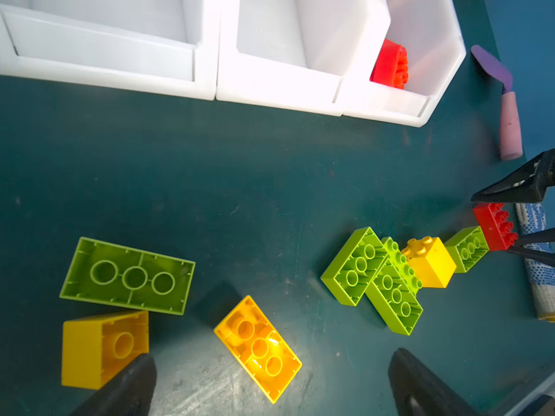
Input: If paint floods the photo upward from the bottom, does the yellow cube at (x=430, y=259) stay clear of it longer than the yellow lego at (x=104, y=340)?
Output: yes
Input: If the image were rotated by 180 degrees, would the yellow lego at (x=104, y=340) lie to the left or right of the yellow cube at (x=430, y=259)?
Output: right
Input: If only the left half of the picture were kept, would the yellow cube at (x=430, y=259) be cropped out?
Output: yes
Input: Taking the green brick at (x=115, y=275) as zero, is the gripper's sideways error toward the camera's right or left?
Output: right
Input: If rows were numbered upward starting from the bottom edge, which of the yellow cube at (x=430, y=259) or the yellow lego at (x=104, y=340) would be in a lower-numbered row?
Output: the yellow lego
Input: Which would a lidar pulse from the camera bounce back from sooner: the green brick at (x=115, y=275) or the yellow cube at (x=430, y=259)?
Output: the green brick
